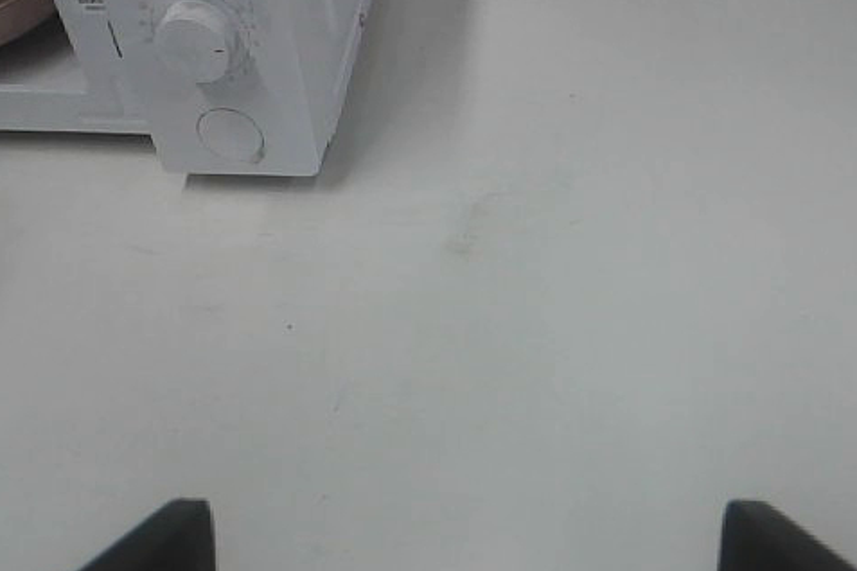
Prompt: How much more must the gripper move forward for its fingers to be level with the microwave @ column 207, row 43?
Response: ~14.3 inches

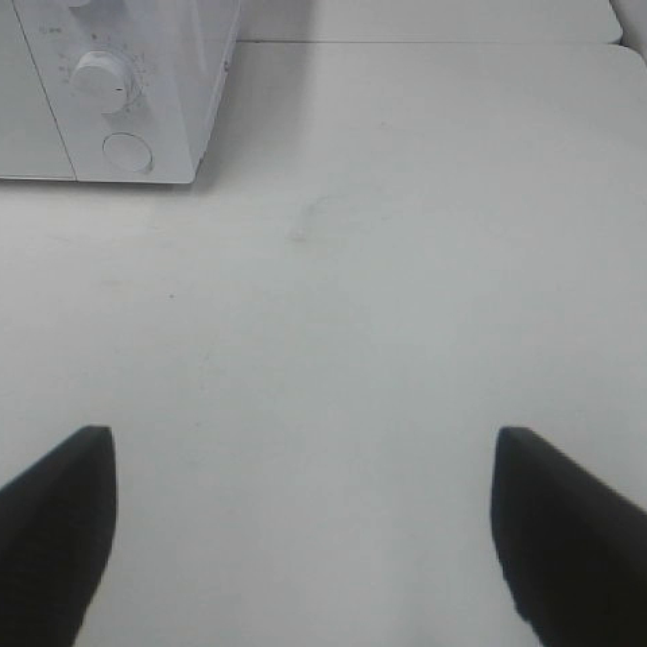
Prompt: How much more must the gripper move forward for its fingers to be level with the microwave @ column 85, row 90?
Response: ~14.4 inches

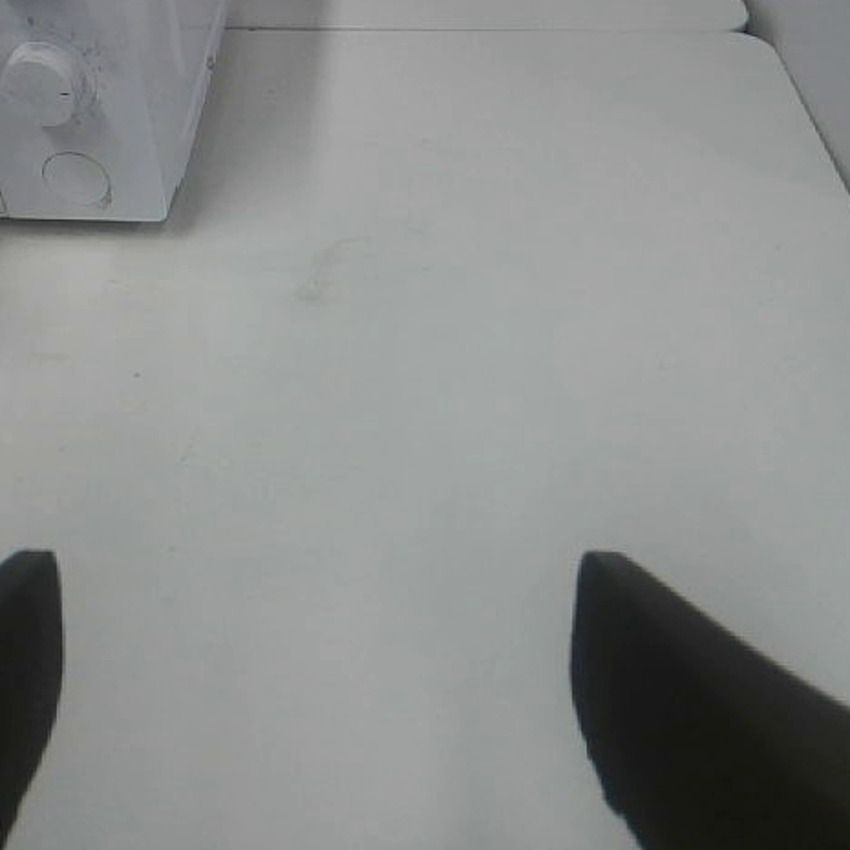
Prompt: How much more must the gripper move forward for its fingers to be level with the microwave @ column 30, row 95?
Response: ~14.4 inches

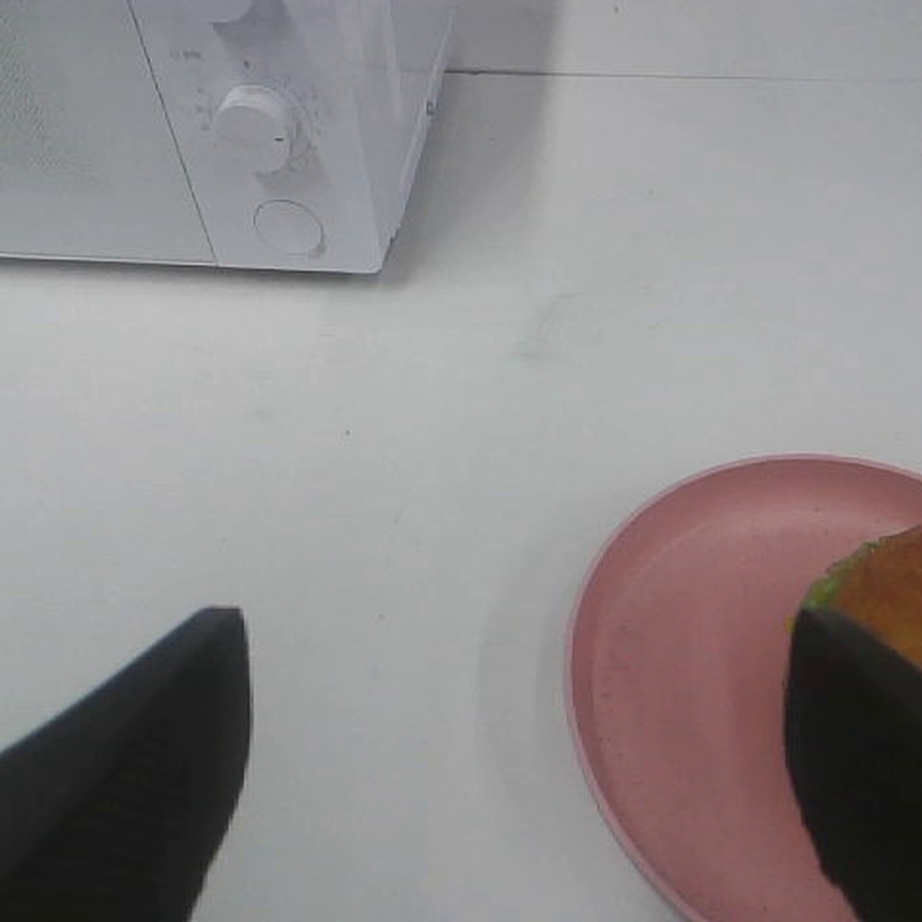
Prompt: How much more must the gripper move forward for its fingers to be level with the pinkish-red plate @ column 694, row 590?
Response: ~9.7 inches

